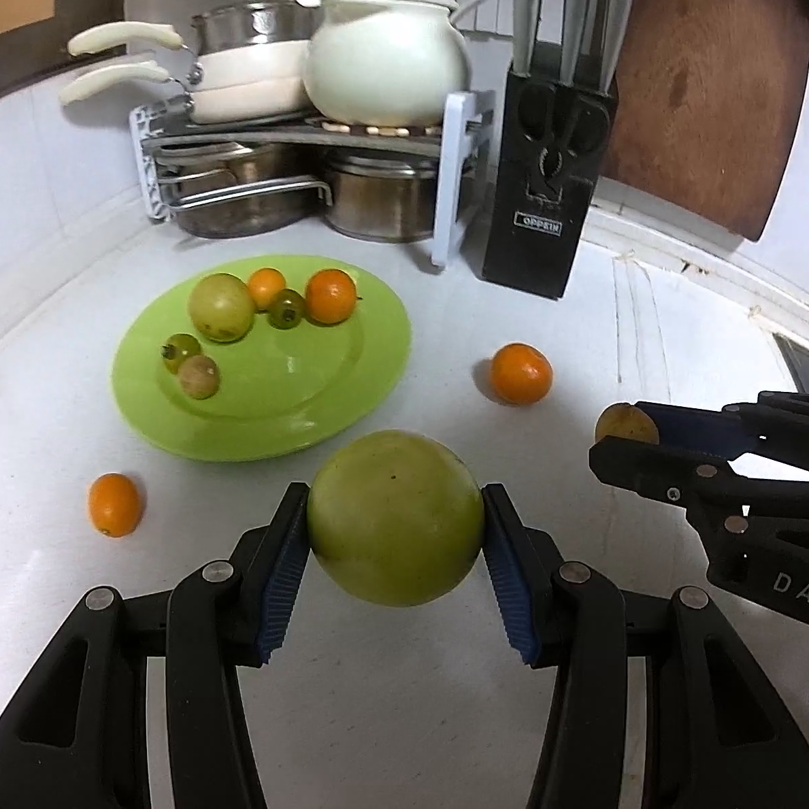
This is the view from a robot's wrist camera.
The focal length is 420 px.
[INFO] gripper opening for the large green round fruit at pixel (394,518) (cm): 4.4
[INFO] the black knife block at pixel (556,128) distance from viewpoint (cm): 25.4
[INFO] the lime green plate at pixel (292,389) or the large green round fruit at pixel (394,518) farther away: lime green plate
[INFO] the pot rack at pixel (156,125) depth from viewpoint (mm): 378
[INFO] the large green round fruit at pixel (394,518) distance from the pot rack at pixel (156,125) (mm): 540
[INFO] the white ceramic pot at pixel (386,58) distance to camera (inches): 10.0
